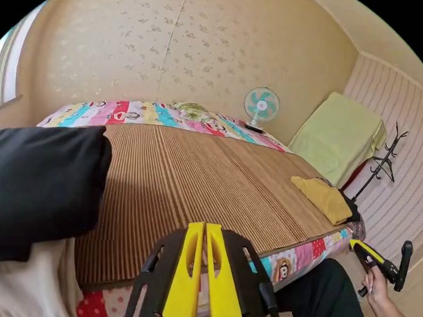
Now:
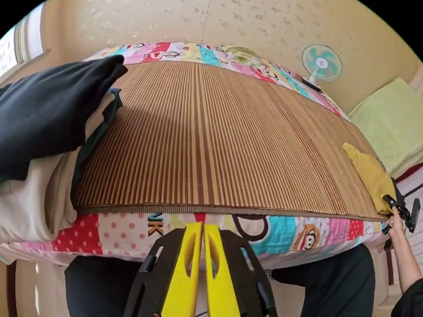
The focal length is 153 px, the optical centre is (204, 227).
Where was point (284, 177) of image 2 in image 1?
[250, 225]
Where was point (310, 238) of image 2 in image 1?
[284, 268]
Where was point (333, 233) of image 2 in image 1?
[301, 258]
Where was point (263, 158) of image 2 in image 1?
[230, 213]
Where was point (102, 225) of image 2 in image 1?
[108, 301]
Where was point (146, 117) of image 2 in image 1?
[124, 188]
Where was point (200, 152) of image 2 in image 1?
[181, 219]
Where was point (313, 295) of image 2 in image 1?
[301, 315]
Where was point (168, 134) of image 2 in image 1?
[149, 205]
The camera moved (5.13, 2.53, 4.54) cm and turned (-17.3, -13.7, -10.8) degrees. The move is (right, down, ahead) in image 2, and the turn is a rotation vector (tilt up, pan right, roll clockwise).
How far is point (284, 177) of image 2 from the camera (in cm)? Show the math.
In image 1: (250, 225)
Lens distortion: too large to triangulate
Depth by eye ~ 30.6 cm
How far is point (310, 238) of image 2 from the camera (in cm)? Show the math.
In image 1: (284, 268)
Lens distortion: too large to triangulate
Depth by eye ~ 28.7 cm
